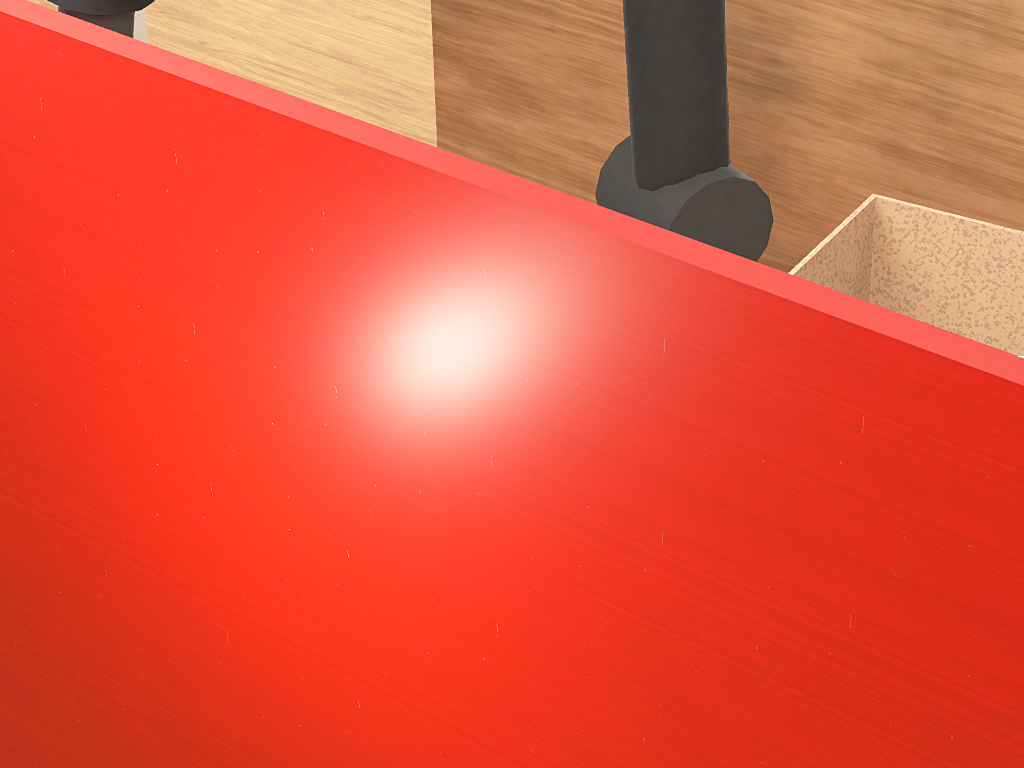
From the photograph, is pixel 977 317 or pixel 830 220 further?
pixel 830 220

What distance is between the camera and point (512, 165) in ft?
8.987

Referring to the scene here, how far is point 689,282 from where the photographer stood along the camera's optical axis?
1171 millimetres

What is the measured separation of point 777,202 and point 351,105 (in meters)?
2.156

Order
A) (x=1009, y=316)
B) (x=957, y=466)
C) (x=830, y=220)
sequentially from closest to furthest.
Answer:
(x=957, y=466)
(x=1009, y=316)
(x=830, y=220)

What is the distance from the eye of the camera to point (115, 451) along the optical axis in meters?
1.563

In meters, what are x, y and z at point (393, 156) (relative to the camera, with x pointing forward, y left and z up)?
(1.270, 0.061, 0.117)

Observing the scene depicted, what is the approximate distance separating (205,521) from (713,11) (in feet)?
2.061

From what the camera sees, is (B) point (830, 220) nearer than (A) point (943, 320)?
No

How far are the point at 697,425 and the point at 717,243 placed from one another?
2.597ft

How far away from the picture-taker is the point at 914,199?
94.28 inches

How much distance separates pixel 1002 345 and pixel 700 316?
2.554 ft

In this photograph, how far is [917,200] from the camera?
2393mm

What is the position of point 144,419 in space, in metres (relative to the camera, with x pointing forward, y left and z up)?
(1.525, 0.228, -0.022)

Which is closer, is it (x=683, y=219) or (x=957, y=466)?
(x=957, y=466)

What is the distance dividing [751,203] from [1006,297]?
0.227 meters

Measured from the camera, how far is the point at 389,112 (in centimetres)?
453.4

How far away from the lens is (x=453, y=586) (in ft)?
4.573

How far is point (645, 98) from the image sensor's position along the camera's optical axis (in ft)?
6.356

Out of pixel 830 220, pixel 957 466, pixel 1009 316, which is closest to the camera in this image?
pixel 957 466

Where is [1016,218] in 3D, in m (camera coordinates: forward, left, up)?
(2.326, -0.477, 0.156)

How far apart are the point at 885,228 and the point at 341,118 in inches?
27.99

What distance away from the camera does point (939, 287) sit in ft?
6.253
